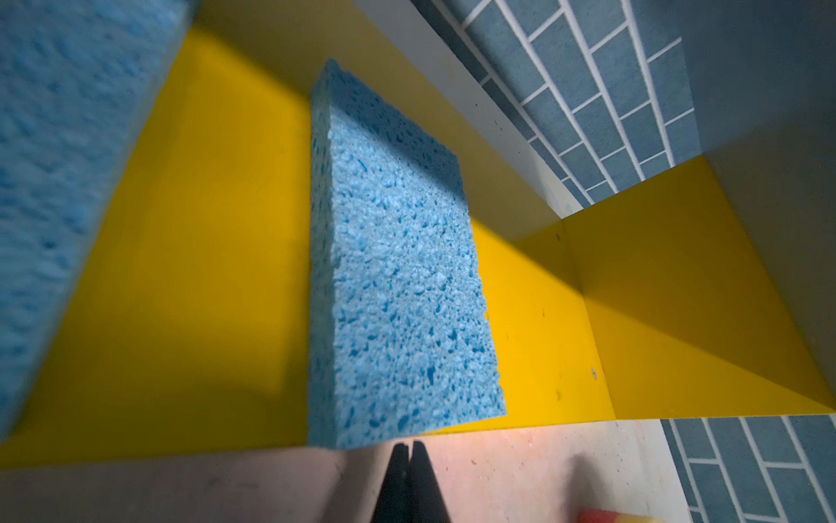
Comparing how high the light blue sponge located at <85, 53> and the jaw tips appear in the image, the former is higher.
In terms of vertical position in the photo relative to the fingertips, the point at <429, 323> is further up.
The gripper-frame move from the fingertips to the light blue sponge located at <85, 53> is 63 mm to the left, 100 mm up and 11 mm forward.
